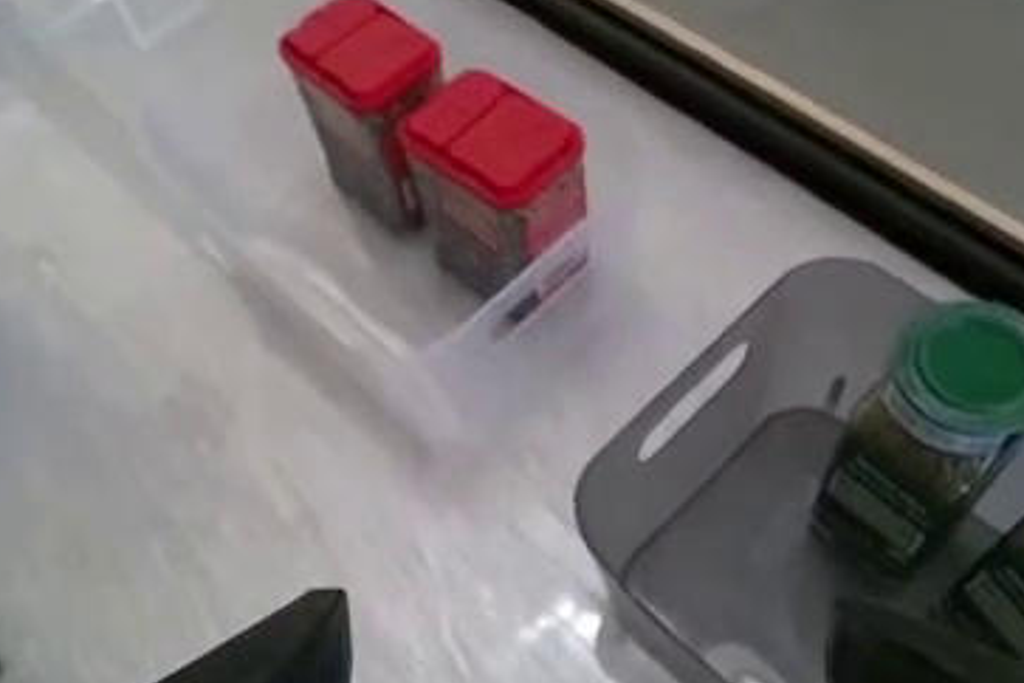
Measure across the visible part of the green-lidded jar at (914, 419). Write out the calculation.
Physical span ≈ 4.2 cm
Edges: (873, 386), (990, 479)
Span in pixels = √((990 - 873)² + (479 - 386)²) = 149 px
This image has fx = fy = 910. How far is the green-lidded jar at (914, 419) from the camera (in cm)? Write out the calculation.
Distance = focal length · physical span / span in pixels = 910 · 4.2 / 149 = 25.7 cm
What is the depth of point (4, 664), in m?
0.375
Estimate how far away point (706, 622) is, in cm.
34.4
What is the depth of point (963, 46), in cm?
148.9
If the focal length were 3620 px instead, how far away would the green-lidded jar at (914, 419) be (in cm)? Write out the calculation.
Distance = focal length · physical span / span in pixels = 3620 · 4.2 / 149 = 102.0 cm
